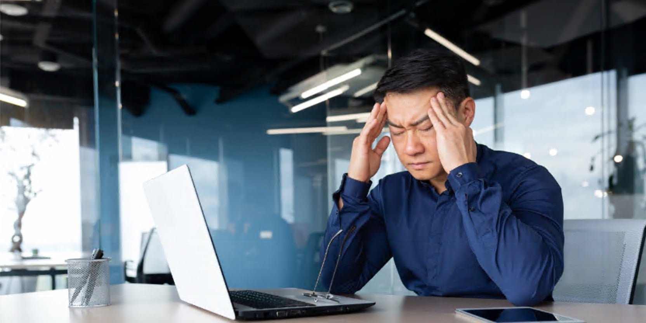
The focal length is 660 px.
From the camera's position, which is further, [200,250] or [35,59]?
[35,59]

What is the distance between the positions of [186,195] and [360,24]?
340cm

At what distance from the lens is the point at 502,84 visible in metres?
4.28

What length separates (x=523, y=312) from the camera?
123 cm

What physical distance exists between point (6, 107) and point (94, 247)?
1.00 metres

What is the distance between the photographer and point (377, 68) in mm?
4375

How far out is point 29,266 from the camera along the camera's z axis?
394cm

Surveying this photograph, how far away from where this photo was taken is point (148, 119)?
431cm

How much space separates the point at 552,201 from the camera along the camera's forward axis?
1.62 metres

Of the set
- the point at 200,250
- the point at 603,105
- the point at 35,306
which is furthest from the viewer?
the point at 603,105

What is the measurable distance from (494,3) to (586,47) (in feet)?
2.21

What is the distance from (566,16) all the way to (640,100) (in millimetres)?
694

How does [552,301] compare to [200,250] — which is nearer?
[200,250]

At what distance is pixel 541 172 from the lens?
66.6 inches

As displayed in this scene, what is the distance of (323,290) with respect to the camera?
167cm

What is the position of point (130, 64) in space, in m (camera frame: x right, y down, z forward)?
(-1.26, -0.63, 4.30)

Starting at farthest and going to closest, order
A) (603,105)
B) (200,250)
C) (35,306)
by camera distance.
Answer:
(603,105), (35,306), (200,250)

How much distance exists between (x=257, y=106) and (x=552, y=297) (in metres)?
3.03

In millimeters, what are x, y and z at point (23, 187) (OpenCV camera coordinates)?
(-1813, 156, 3992)

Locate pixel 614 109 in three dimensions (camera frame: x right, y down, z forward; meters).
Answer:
(1.77, -0.32, 3.99)

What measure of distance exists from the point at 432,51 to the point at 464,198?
518mm

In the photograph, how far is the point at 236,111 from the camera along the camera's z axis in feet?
14.3

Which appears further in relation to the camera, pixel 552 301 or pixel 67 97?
pixel 67 97
